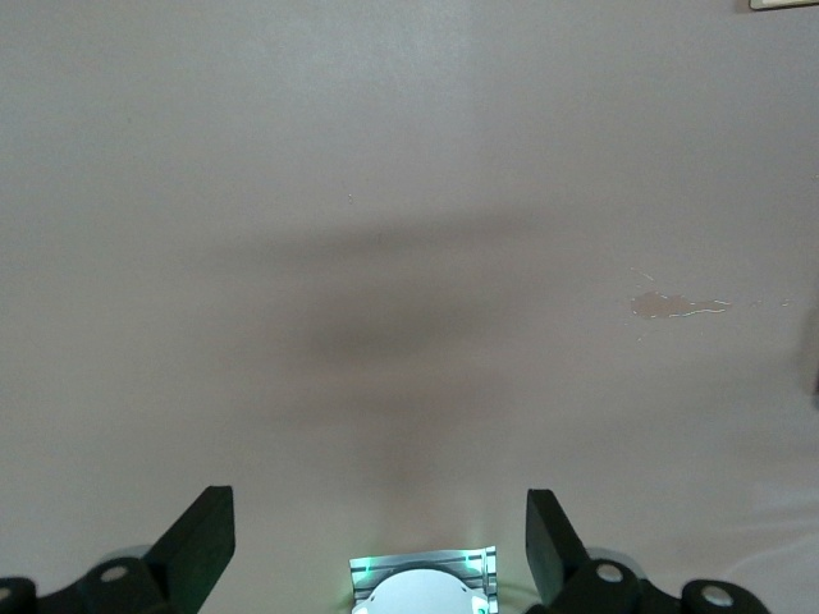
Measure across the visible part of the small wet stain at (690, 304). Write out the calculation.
True size ≈ 11.3 cm
Endpoints: (631, 304), (730, 304)
Size in the image = 730 - 631 = 99 px
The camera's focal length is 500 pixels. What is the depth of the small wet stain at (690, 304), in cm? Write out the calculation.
Depth = focal length × true size / size in the image = 500 × 11.3 / 99 = 57.1 cm
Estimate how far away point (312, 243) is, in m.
0.496
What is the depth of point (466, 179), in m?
0.481
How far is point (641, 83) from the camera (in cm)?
45.7
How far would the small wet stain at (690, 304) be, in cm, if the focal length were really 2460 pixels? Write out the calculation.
Depth = focal length × true size / size in the image = 2460 × 11.3 / 99 = 280.8 cm
